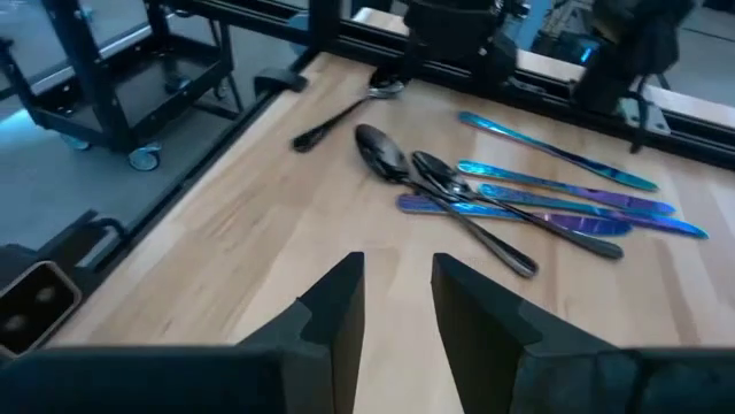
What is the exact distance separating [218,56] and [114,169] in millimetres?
781

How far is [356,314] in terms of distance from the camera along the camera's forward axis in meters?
0.08

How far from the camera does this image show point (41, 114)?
145.9 centimetres

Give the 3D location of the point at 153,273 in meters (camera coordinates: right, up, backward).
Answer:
(-0.148, -0.047, -0.258)

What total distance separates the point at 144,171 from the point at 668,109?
5.562 feet

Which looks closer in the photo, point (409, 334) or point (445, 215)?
point (409, 334)

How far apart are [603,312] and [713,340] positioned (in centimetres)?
8.3

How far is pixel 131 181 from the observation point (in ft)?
4.94

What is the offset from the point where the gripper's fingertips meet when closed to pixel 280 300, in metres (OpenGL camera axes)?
(-0.069, -0.047, -0.149)

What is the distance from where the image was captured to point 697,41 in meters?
3.43

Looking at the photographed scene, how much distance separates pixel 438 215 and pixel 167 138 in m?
1.71

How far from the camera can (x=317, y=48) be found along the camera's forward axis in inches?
19.62

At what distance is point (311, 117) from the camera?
15.76 inches

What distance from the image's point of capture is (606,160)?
42.0 centimetres

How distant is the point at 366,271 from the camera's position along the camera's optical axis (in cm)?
28.3

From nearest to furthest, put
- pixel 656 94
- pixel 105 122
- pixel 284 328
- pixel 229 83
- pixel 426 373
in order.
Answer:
1. pixel 284 328
2. pixel 426 373
3. pixel 656 94
4. pixel 105 122
5. pixel 229 83

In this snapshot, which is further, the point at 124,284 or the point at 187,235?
the point at 187,235

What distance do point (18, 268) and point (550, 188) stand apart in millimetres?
411

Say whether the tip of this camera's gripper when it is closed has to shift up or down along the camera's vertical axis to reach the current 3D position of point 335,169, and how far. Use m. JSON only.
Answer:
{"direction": "up", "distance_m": 0.052}

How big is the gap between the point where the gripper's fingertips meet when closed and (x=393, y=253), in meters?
0.19

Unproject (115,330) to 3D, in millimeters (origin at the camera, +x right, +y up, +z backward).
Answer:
(-155, -77, -230)

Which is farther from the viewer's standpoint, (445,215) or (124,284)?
(445,215)

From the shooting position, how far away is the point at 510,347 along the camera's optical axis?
0.06m

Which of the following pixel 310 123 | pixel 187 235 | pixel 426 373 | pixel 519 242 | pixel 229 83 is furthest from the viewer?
pixel 229 83

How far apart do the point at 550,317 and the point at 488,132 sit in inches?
15.20

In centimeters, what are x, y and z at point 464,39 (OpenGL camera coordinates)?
(10.0, 16.9, -38.1)

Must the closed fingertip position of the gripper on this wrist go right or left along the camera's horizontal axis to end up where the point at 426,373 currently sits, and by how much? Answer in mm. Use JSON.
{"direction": "right", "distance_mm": 28}
